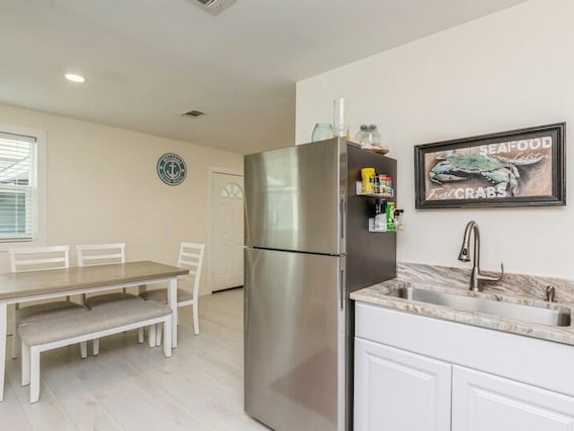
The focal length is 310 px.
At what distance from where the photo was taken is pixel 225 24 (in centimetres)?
181

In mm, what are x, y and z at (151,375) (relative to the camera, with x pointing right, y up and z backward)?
(-1071, -1259, -2431)

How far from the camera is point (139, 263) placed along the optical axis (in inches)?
134

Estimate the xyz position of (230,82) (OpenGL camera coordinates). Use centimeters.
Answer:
(-47, 110, -259)

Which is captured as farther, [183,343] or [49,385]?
[183,343]

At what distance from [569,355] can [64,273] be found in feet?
10.9

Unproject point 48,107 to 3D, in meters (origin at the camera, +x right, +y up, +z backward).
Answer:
(-2.47, 1.11, -3.15)

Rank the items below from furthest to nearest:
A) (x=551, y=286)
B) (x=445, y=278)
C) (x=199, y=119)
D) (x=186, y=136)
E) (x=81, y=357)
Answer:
(x=186, y=136)
(x=199, y=119)
(x=81, y=357)
(x=445, y=278)
(x=551, y=286)

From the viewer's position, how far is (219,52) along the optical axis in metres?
2.11

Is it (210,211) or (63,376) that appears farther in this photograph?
(210,211)

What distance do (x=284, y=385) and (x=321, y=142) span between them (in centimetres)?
133

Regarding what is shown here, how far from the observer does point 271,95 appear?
2891 millimetres

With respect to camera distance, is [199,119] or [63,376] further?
[199,119]

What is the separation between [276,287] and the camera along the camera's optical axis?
69.6 inches

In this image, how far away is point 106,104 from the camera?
10.1ft

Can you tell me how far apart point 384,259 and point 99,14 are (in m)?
2.14

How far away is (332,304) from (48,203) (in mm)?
3425

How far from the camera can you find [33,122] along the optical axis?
3253mm

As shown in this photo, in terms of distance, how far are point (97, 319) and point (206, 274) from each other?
8.65 ft

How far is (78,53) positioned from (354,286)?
7.71ft

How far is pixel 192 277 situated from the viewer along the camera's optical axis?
4.55 m

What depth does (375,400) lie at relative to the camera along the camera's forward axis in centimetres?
154

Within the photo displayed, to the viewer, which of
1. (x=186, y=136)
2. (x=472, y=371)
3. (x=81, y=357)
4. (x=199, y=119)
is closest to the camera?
(x=472, y=371)
